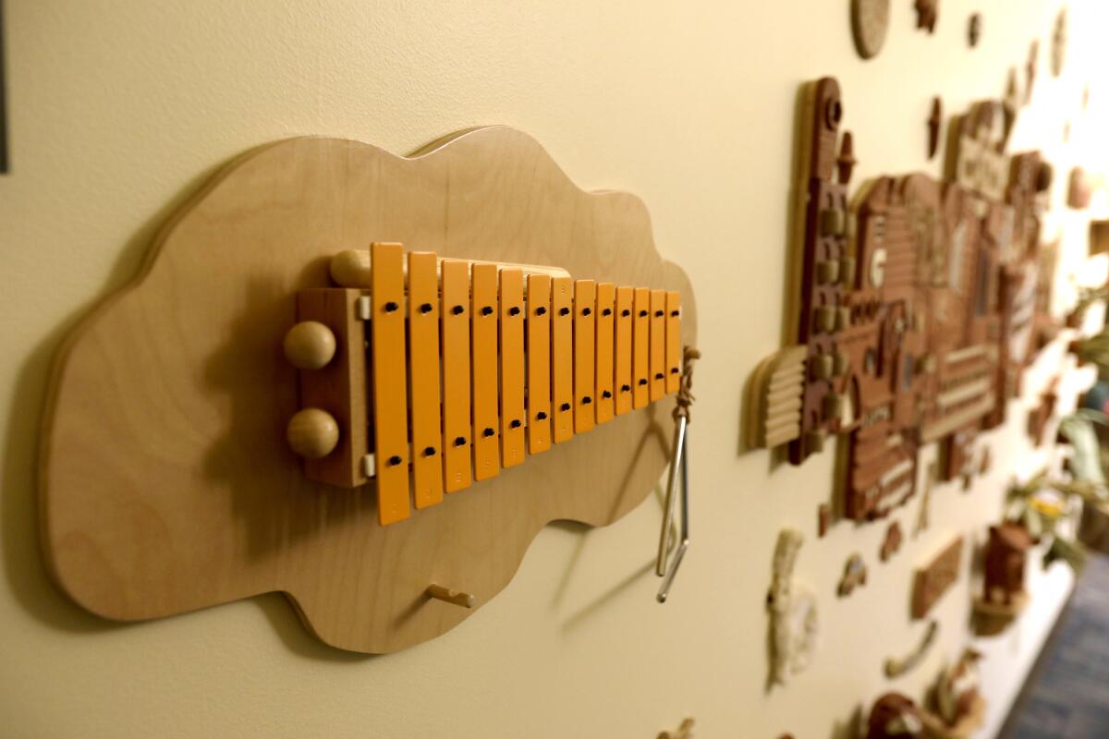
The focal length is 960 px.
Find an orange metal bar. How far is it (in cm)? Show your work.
Position in the image: (388, 381)
Edge pixels: (386, 244), (393, 521)
Apparent size = sqrt((393 - 386)^2 + (521 - 244)^2) = 277 px
True size: about 13.8 cm
Distance from the camera = focal length * true size / apparent size = 960 * 13.8 / 277 = 47.8 cm
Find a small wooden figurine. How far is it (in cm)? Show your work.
Position in the image: (789, 612)
Edge pixels: (786, 683), (787, 528)
Apparent size = sqrt((787 - 786)^2 + (683 - 528)^2) = 155 px
True size: about 16.2 cm
Distance from the camera = focal length * true size / apparent size = 960 * 16.2 / 155 = 100.3 cm
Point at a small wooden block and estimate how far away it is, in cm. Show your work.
Position in the image: (338, 385)
Edge pixels: (332, 288), (343, 485)
Apparent size = sqrt((343 - 332)^2 + (485 - 288)^2) = 197 px
True size: about 9.7 cm
Distance from the camera = focal length * true size / apparent size = 960 * 9.7 / 197 = 47.3 cm
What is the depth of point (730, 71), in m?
0.821
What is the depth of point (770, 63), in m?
0.871
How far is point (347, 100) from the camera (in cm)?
52.5
